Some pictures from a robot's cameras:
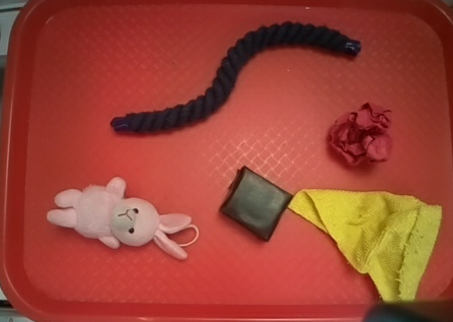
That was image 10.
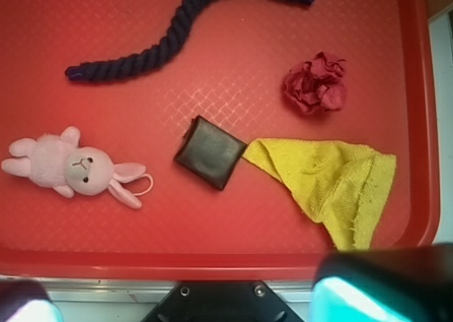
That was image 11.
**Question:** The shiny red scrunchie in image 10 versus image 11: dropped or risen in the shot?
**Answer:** dropped

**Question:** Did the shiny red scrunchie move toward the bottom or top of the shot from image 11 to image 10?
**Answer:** bottom

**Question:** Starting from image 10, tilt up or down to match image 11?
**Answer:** down

